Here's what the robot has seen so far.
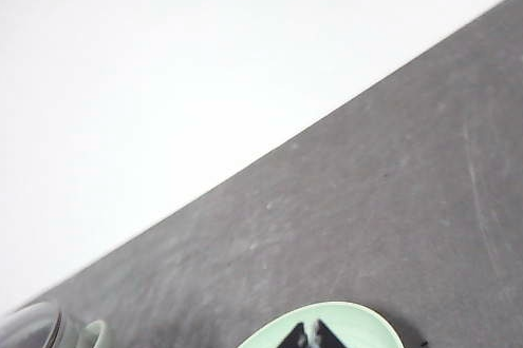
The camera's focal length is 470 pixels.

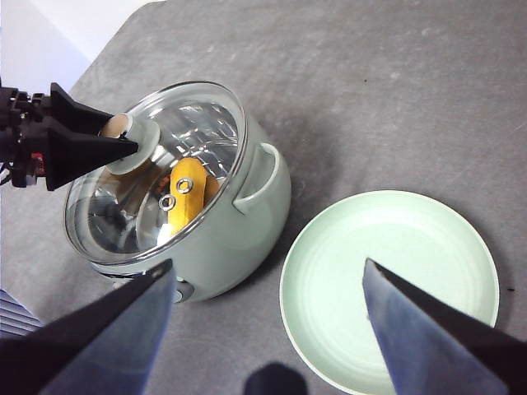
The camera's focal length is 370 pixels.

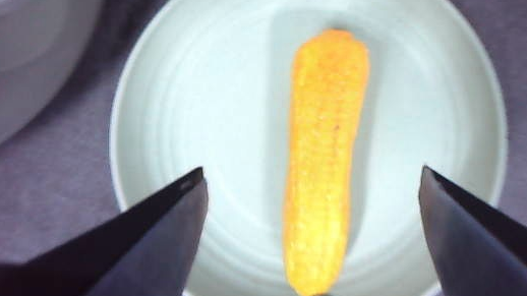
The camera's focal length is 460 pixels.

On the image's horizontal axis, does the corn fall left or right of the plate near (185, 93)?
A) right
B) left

A

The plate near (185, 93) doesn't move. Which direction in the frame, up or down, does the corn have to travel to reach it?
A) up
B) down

A

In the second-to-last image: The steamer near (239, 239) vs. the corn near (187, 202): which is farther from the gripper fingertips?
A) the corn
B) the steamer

A

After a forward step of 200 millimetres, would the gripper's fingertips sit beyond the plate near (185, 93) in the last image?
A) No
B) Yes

B

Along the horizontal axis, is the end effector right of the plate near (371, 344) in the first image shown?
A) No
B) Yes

A

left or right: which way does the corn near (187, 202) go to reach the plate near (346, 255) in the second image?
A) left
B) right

B

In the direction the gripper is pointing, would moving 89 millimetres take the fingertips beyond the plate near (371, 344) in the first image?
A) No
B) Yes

A

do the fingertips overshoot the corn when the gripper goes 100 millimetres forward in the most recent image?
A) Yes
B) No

A

